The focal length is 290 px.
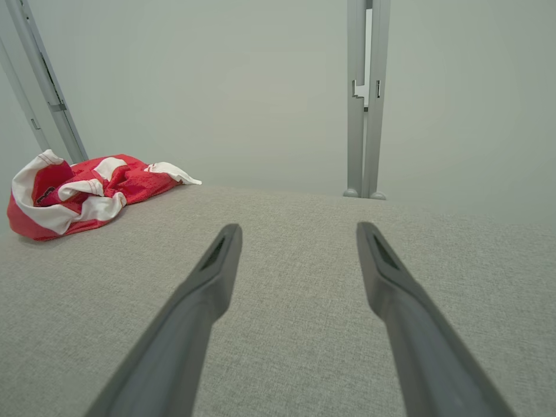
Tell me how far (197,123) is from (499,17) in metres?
0.725

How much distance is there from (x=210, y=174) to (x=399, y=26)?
62.8 cm

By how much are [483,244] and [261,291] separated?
24.1 centimetres

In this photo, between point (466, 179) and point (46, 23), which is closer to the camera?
point (466, 179)

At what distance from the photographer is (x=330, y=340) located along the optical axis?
0.721 feet

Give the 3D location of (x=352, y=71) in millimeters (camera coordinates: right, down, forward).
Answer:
(163, -299, 622)

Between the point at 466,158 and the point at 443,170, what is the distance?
51mm

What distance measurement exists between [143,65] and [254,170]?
0.430 metres

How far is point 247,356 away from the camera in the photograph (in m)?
0.217

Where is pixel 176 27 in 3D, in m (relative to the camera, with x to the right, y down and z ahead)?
(-0.256, -0.458, 0.729)

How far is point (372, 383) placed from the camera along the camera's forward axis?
0.621ft

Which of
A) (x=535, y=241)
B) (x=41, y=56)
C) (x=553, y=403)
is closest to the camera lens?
(x=553, y=403)

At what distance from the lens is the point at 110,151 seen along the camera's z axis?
1.039 meters

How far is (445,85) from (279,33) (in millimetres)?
372

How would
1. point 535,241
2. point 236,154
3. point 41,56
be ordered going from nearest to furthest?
point 535,241 < point 236,154 < point 41,56

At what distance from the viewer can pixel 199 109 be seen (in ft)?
2.681

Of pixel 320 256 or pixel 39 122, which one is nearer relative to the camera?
pixel 320 256

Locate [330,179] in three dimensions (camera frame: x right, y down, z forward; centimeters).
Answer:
(14.1, -7.6, 76.1)

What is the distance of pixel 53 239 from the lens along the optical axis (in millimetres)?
414

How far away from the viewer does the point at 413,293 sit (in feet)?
0.242

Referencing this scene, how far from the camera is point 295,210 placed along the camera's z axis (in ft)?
1.349

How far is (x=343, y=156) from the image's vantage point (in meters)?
0.720

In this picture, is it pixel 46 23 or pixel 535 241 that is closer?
pixel 535 241
